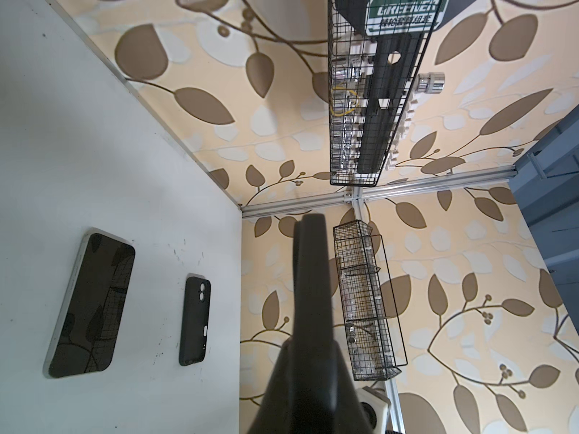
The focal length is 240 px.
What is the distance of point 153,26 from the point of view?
376 millimetres

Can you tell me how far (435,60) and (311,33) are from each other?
0.780 feet

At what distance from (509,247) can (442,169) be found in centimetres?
30.5

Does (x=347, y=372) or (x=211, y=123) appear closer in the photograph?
(x=347, y=372)

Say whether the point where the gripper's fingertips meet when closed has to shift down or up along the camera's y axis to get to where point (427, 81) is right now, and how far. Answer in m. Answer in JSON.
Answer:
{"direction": "up", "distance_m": 0.201}

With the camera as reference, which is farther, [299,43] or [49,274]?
[299,43]

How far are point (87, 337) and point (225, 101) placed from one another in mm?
410

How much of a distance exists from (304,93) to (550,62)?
48.6 centimetres

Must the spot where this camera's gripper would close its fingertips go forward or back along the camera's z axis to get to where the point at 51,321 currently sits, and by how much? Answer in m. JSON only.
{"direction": "forward", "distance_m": 0.181}

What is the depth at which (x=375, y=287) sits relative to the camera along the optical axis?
0.702 meters

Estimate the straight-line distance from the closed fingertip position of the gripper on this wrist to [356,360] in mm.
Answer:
555

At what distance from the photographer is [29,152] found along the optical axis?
0.910 feet

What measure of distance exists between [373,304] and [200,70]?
67.2cm

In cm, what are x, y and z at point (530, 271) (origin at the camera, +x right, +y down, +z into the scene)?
(72.5, 15.2, 66.1)

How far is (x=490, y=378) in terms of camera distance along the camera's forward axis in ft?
1.952

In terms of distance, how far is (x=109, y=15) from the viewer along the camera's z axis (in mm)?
362

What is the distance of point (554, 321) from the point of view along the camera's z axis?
606 mm

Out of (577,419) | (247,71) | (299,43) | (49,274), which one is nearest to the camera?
(49,274)

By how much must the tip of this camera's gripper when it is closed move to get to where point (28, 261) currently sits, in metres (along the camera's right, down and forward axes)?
(-0.263, -0.010, 0.170)

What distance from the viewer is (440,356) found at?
63.6cm

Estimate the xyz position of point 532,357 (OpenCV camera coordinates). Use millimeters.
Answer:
(655, 354, 590)

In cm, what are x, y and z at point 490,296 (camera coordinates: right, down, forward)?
(59.5, 22.0, 65.9)

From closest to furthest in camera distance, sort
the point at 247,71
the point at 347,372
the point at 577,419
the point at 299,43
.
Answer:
the point at 347,372
the point at 299,43
the point at 247,71
the point at 577,419

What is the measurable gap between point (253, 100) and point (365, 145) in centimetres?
25.5

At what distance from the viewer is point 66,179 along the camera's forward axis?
12.18 inches

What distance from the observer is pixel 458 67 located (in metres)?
0.437
